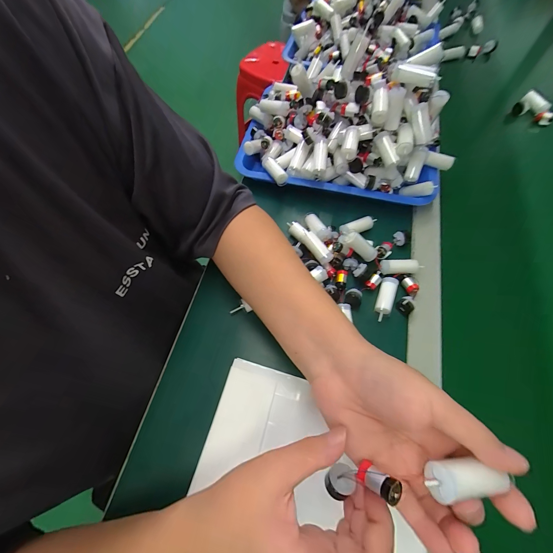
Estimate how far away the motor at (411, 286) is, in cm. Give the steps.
Edges: (403, 278), (416, 294)
Physical size ≈ 2.8 cm
Size in pixels = sqrt((416 - 403)^2 + (294 - 278)^2) = 21 px
Focal length ≈ 270 px
Distance from the camera = focal length * physical size / size in pixels = 270 * 2.8 / 21 = 36.0 cm
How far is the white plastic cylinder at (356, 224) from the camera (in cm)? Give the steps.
Edges: (339, 232), (375, 219)
Physical size ≈ 5.9 cm
Size in pixels = sqrt((375 - 339)^2 + (232 - 219)^2) = 38 px
Distance from the camera = focal length * physical size / size in pixels = 270 * 5.9 / 38 = 41.9 cm
